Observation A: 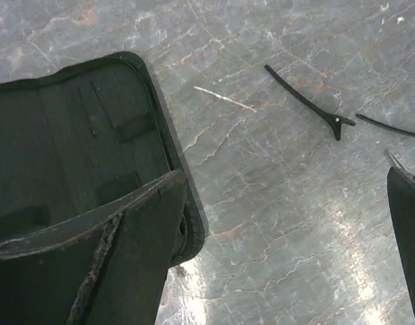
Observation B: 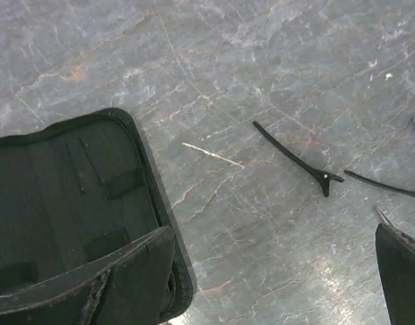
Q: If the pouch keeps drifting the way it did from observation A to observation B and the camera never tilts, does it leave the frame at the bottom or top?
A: bottom
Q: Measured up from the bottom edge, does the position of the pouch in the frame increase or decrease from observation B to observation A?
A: increase
